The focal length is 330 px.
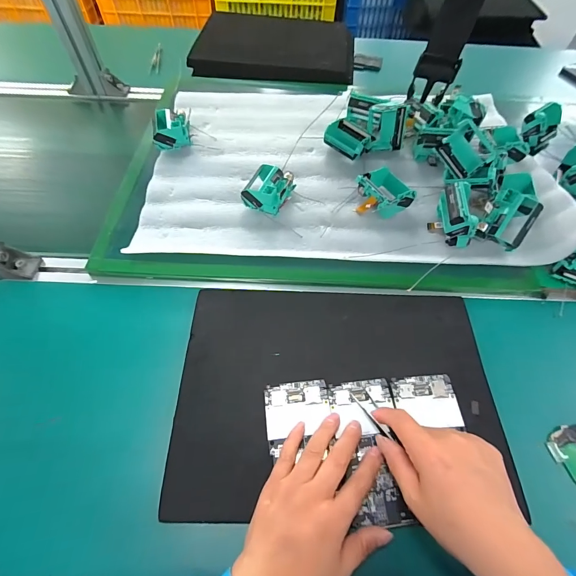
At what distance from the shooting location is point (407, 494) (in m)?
0.272

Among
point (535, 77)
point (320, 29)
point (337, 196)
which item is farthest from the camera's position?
point (535, 77)

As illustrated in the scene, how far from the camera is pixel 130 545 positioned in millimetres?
655

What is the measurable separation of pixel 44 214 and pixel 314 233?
90.7 cm

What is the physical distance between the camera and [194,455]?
32.6cm

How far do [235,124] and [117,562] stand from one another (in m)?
0.863

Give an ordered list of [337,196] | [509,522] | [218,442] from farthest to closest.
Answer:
[337,196] → [218,442] → [509,522]

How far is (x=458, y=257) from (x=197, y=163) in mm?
421

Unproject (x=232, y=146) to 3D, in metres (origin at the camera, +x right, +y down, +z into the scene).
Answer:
(-0.097, -0.246, 0.573)

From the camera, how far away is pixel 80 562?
1.925 ft

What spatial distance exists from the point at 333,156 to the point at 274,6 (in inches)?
42.98

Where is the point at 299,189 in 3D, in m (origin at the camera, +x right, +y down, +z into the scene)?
(0.018, -0.154, 0.513)

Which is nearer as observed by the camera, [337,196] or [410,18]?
[337,196]

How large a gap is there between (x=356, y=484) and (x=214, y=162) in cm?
49.1

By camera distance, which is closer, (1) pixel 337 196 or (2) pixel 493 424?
(2) pixel 493 424

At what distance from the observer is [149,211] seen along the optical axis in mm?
482

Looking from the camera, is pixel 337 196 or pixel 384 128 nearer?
pixel 337 196

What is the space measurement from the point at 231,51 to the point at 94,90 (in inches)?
13.27

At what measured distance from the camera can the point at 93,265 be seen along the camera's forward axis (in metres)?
0.436

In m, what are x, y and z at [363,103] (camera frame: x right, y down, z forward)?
(0.129, -0.315, 0.562)

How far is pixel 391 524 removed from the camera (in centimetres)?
29.8

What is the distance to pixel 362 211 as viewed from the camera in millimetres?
482

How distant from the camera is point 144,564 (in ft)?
2.155
